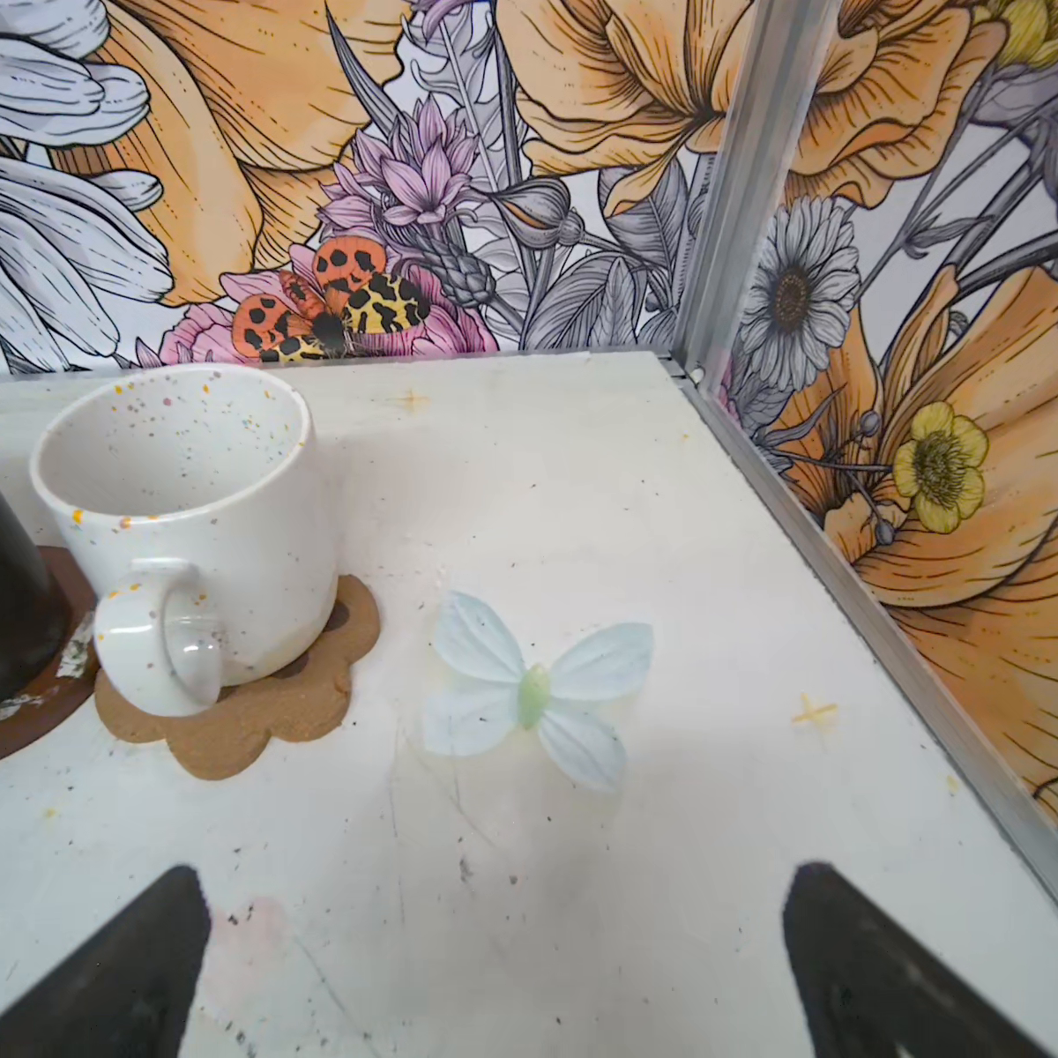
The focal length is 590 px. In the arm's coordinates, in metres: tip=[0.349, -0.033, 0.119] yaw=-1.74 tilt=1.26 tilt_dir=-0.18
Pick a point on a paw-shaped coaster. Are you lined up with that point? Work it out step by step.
Paw-shaped coaster: at (293, 707)
Going straight down, the gripper lands at: (477, 1043)
Error right in the picture ~ -0.076 m
Error up in the picture ~ 0.103 m
Picture right, in the arm's axes = (cos(yaw), sin(yaw)) = (cos(-1.74), sin(-1.74)) = (-0.168, -0.986)
Picture up, in the arm's axes = (-sin(yaw), cos(yaw)) = (0.986, -0.168)
Move = error right * picture right + error up * picture up = -0.076 * (-0.168, -0.986) + 0.103 * (0.986, -0.168) = (0.114, 0.058) m
Goal = tip + move = (0.349, -0.033) + (0.114, 0.058) = (0.463, 0.025) m
Distance to move = sqrt(0.114**2 + 0.058**2) = 0.128 m
Lined up (within 0.02 m)? 0.128 >= 0.02, so no
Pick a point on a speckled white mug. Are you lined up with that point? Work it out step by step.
Speckled white mug: at (175, 468)
Going straight down, the gripper lands at: (477, 1043)
Error right in the picture ~ -0.131 m
Error up in the picture ~ 0.174 m
Picture right, in the arm's axes = (cos(yaw), sin(yaw)) = (cos(-1.74), sin(-1.74)) = (-0.168, -0.986)
Picture up, in the arm's axes = (-sin(yaw), cos(yaw)) = (0.986, -0.168)
Move = error right * picture right + error up * picture up = -0.131 * (-0.168, -0.986) + 0.174 * (0.986, -0.168) = (0.194, 0.100) m
Goal = tip + move = (0.349, -0.033) + (0.194, 0.100) = (0.543, 0.067) m
Distance to move = sqrt(0.194**2 + 0.100**2) = 0.218 m
Lined up (within 0.02 m)? 0.218 >= 0.02, so no
